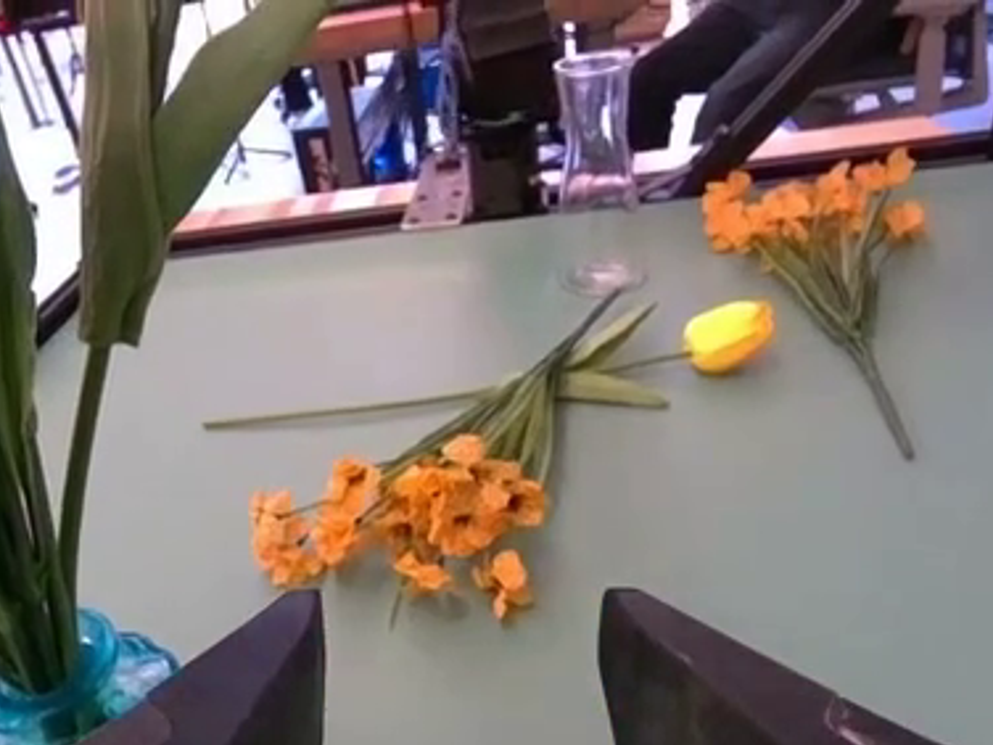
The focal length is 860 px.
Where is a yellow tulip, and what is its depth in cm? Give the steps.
Location: (730, 331)
Endpoints: (688, 356), (773, 313)
Size in pixels = √((773 - 688)² + (356 - 313)²) = 95 px
Real size ≈ 4.9 cm
Distance from the camera = focal length × real size / size in pixels = 860 × 4.9 / 95 = 44.4 cm
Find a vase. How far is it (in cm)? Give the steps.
Location: (595, 188)
Endpoints: (590, 54), (602, 295)
Size in pixels = √((602 - 590)² + (295 - 54)²) = 241 px
Real size ≈ 14.6 cm
Distance from the camera = focal length × real size / size in pixels = 860 × 14.6 / 241 = 52.1 cm
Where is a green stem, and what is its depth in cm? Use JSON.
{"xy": [72, 550], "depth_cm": 18.5}
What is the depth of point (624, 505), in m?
0.399
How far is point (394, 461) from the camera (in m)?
0.461
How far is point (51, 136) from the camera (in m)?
4.231
